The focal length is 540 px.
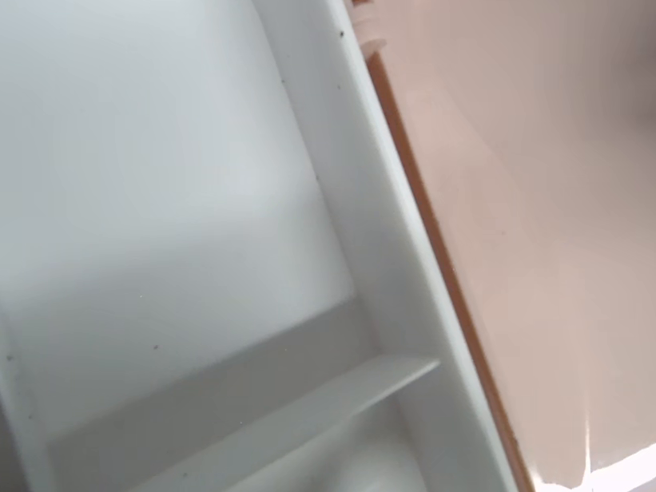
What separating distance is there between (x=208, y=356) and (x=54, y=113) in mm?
58

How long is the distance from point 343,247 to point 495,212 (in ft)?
0.133

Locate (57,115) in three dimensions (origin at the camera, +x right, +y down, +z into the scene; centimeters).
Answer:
(-5.6, -2.5, 10.9)

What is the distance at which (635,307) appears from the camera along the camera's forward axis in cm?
14.6

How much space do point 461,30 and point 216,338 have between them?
98 mm

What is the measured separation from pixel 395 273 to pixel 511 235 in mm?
37

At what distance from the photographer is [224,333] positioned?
123 mm

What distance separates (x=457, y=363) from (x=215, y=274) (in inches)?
2.26

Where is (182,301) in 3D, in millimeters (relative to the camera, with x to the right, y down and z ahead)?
(-33, 12, 120)

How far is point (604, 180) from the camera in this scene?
150 mm

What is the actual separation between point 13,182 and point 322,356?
0.251ft

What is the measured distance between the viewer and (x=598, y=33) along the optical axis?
0.514 feet

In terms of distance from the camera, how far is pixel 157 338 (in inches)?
4.64

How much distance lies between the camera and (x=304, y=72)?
0.396 feet

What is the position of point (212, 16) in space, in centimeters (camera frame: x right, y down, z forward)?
(-2.7, -5.0, 12.4)

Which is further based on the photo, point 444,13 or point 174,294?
point 444,13

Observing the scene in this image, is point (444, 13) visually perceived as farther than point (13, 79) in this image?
Yes

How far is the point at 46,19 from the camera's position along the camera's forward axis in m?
0.108

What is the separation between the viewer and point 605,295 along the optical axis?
145 millimetres

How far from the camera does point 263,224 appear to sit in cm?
12.7
